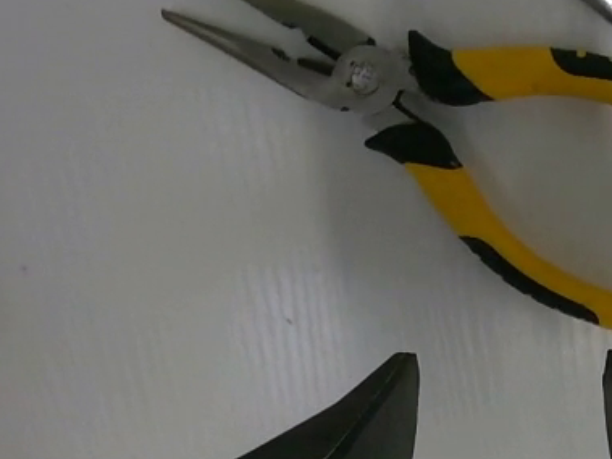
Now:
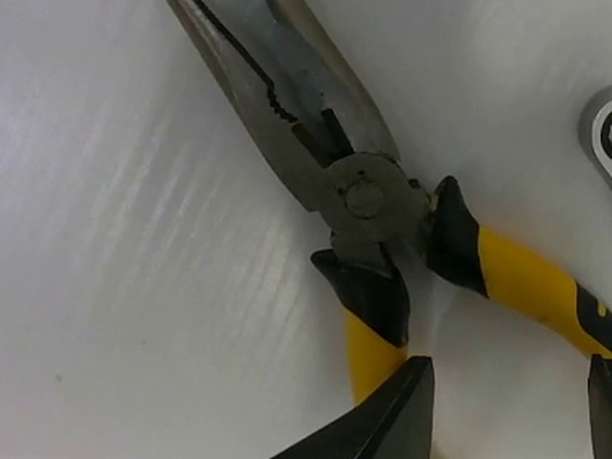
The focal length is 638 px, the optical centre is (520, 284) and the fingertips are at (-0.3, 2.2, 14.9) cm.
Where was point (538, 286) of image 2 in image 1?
[520, 68]
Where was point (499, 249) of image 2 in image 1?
[475, 59]
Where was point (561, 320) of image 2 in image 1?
[551, 81]
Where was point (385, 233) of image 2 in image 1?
[392, 94]
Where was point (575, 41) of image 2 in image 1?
out of view
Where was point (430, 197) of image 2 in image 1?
[403, 51]
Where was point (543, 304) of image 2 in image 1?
[531, 78]
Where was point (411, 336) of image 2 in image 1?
[460, 157]
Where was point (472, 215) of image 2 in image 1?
[440, 47]
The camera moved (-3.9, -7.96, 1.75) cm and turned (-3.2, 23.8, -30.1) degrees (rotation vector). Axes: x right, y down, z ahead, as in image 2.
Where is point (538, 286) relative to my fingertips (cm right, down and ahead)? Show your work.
Same point in image 1: (520, 68)
Lens distortion: small
Without the rotation = (520, 68) rotated by (3.2, -23.8, 30.1) degrees = (382, -23)
Shift in y = -23 - 286 = -309 px
Pixels from centre = -23 - 284 = -307 px
Depth = (focal length * move down - pixels from centre * move ahead) / shift = (638 * (-7.96) - (-307) * 1.75) / (-309) = (-5078.48 - (-537.25)) / (-309) = -4541.23 / (-309) = 14.7 cm
Right of the camera = (x - centre x) * depth / focal length = (538 - 520) * 14.7 / 638 = 0.4 cm
Down from the camera = (y - centre y) * depth / focal length = (286 - 284) * 14.7 / 638 = 0.0 cm
From the fingertips = (right, down, depth) - fingertips = (0.4, 0.0, 14.7) - (-0.3, 2.2, 14.9) = (0.7, -2.2, -0.2) cm
Between the fingers? maybe
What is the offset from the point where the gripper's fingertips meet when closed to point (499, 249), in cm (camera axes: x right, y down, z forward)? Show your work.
Same point in image 1: (475, 59)
Lens distortion: small
Without the rotation = (475, 59) rotated by (3.2, -23.8, 30.1) degrees = (344, -65)
Shift in y = -65 - 249 = -314 px
Pixels from centre = -65 - 284 = -349 px
Depth = (focal length * move down - pixels from centre * move ahead) / shift = (638 * (-7.96) - (-349) * 1.75) / (-314) = (-5078.48 - (-610.75)) / (-314) = -4467.73 / (-314) = 14.2 cm
Right of the camera = (x - centre x) * depth / focal length = (499 - 520) * 14.2 / 638 = -0.5 cm
Down from the camera = (y - centre y) * depth / focal length = (249 - 284) * 14.2 / 638 = -0.8 cm
From the fingertips = (right, down, depth) - fingertips = (-0.5, -0.8, 14.2) - (-0.3, 2.2, 14.9) = (-0.2, -3.0, -0.7) cm
Between the fingers? no
